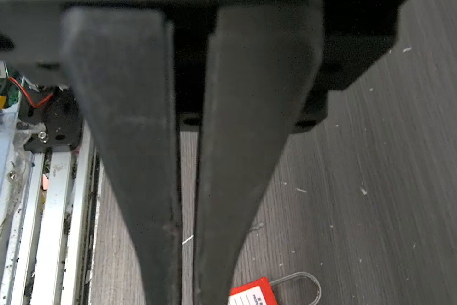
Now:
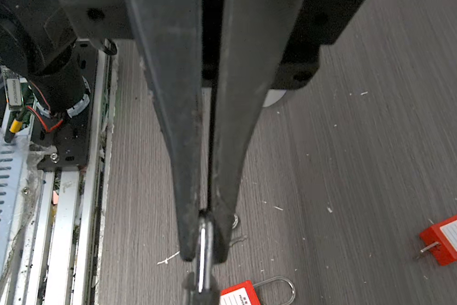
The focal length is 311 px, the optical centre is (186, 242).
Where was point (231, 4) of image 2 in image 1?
moved
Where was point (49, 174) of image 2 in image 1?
[39, 156]
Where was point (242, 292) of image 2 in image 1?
[256, 291]
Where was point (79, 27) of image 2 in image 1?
moved
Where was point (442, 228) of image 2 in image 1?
out of view
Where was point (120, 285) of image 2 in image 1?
[115, 281]
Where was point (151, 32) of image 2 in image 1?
moved
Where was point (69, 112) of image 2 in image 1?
[59, 84]
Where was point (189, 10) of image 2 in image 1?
moved
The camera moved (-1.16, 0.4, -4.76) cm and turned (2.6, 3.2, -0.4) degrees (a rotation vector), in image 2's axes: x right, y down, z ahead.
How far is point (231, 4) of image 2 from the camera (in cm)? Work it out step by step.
Same point in image 1: it moved, so can't triangulate
Depth by eye ~ 8.1 cm
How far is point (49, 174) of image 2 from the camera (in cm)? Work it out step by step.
Same point in image 1: (39, 156)
Lens distortion: small, but non-square pixels can throw off triangulation
Depth by eye ~ 37.8 cm
